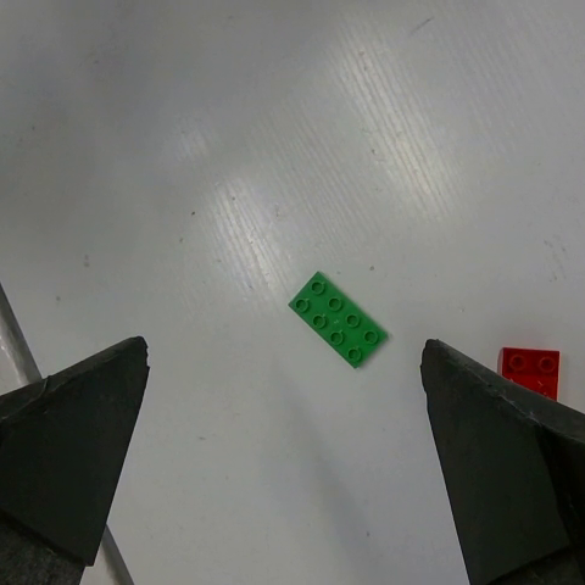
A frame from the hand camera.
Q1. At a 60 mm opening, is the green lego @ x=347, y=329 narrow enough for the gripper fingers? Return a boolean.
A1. True

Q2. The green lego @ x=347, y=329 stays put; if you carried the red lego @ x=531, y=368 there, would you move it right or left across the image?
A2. Left

